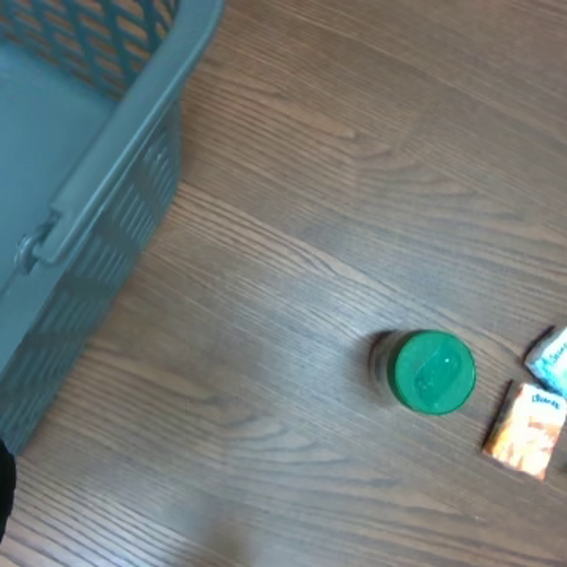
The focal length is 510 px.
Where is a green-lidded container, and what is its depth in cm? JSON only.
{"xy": [421, 359], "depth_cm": 39.5}
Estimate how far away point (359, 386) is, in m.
0.474
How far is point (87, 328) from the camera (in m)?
0.414
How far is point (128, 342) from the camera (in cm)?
46.1
